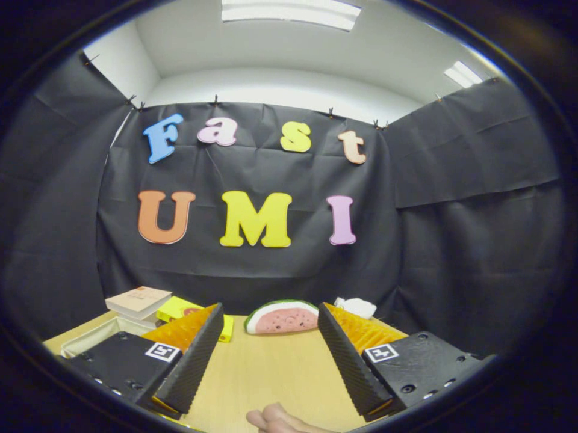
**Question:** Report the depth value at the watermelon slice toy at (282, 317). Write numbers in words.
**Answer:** Five hundred ninety-five millimetres.

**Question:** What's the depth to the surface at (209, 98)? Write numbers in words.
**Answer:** One thousand sixty-six millimetres.

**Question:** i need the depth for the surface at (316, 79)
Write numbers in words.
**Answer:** One thousand three hundred seventeen millimetres.

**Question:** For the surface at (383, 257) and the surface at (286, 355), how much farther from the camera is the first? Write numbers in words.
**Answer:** Six hundred forty-five millimetres.

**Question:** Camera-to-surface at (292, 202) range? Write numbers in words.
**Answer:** One thousand thirty-two millimetres.

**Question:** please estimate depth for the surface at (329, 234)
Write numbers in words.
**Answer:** One thousand thirty-five millimetres.

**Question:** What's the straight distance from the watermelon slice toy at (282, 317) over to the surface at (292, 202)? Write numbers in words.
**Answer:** Six hundred sixty-two millimetres.

